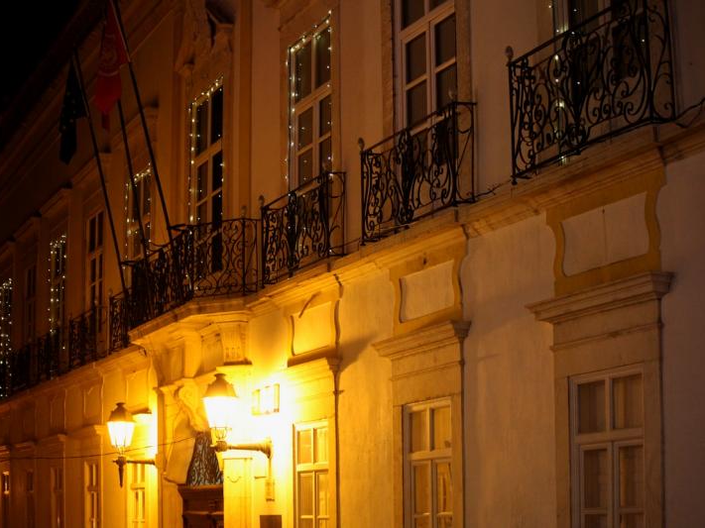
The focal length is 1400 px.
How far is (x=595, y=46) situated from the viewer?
8135mm

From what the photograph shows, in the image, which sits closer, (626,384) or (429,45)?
(626,384)

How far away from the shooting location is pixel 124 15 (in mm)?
17981

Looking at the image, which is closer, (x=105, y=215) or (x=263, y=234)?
(x=263, y=234)

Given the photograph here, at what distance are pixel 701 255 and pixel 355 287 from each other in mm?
4369

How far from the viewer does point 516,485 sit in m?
8.87

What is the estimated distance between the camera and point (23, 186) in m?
25.3

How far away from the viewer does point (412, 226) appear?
10050mm

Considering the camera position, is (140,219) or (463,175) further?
(140,219)

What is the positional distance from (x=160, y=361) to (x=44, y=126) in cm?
947

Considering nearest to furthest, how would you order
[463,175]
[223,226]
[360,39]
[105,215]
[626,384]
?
1. [626,384]
2. [463,175]
3. [360,39]
4. [223,226]
5. [105,215]

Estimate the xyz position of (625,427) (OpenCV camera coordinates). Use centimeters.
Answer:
(154, 92, 790)

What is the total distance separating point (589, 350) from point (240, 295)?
566 cm

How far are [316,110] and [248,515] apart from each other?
3866 millimetres

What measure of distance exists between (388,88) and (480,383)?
2.69 m

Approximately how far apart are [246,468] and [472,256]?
439cm

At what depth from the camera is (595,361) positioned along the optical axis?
8088mm

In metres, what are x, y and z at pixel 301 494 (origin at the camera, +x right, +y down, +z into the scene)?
(-0.44, 2.00, 12.11)

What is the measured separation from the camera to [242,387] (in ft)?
43.3

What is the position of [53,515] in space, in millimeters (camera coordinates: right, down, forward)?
(-4394, 3695, 20471)

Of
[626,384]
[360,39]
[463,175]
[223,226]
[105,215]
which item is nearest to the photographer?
[626,384]

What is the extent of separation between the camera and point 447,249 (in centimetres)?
984

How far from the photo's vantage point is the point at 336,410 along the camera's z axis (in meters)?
11.4
